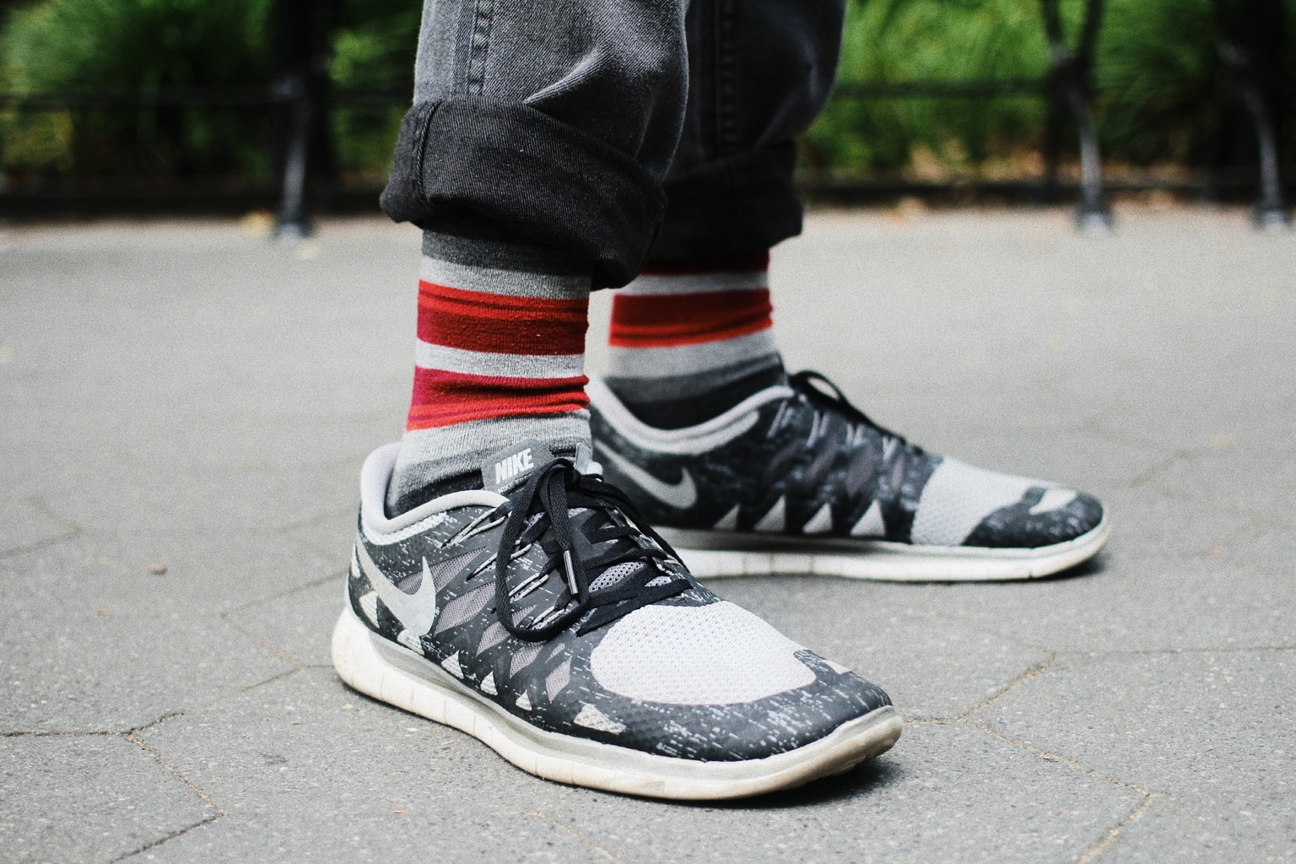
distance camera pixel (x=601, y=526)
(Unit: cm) 98cm
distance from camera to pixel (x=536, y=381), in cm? 100cm
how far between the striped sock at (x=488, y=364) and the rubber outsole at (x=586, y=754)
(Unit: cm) 20cm
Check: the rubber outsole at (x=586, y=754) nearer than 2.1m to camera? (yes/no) yes
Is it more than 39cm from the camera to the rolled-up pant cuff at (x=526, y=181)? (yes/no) yes
